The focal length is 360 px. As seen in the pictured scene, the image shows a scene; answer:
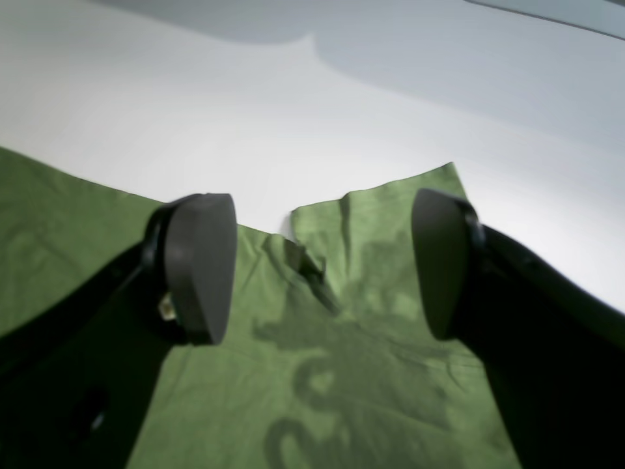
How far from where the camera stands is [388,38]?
0.407m

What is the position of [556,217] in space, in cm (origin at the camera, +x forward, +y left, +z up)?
(33.5, -23.3, 1.6)

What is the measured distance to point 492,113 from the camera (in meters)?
0.376

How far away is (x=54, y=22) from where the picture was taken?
392 mm

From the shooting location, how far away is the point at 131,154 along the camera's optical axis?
0.341 meters

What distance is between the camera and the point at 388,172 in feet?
1.132

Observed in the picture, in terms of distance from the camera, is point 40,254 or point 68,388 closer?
point 68,388

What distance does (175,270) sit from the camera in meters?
0.080

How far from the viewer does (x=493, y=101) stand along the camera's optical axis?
382 mm

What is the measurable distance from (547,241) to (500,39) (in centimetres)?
25.5

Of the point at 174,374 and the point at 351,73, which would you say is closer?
the point at 174,374

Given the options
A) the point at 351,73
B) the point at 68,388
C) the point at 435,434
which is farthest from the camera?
the point at 351,73

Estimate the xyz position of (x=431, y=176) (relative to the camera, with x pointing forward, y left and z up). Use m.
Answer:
(0.345, -0.116, 0.056)

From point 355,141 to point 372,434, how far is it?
0.258 m

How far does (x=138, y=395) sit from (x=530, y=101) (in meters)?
0.451

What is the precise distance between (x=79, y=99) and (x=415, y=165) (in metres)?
0.339

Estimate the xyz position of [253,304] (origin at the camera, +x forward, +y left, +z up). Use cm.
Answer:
(29.5, 4.8, -5.8)

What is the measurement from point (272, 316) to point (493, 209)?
0.227 metres

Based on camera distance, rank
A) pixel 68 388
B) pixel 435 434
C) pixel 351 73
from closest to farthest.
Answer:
1. pixel 68 388
2. pixel 435 434
3. pixel 351 73

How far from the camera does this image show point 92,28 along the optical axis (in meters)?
0.392

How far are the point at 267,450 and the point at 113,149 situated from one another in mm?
295

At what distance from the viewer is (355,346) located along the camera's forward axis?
28.5 cm

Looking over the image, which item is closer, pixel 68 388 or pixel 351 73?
pixel 68 388
